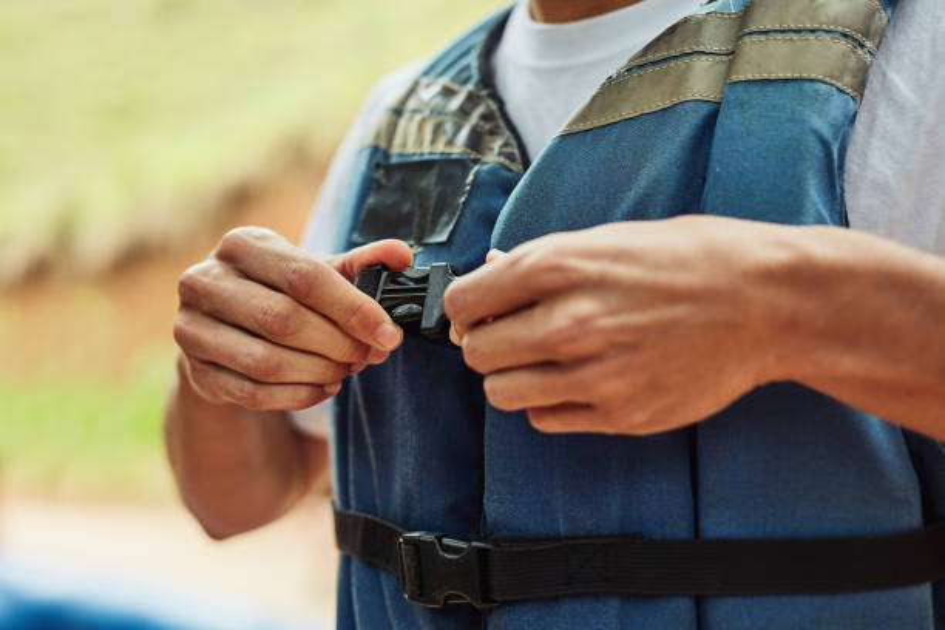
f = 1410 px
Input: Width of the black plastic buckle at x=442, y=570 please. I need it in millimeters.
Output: Approximately 37mm.
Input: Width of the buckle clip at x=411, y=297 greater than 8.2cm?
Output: No.
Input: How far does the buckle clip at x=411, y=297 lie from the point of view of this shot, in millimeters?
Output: Approximately 746mm.
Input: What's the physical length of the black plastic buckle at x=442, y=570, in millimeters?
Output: Approximately 60mm.
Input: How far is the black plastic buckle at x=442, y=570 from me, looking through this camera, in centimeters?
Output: Approximately 76.2cm.
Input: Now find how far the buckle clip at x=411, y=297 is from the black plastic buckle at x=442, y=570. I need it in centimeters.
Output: Approximately 15.0cm.
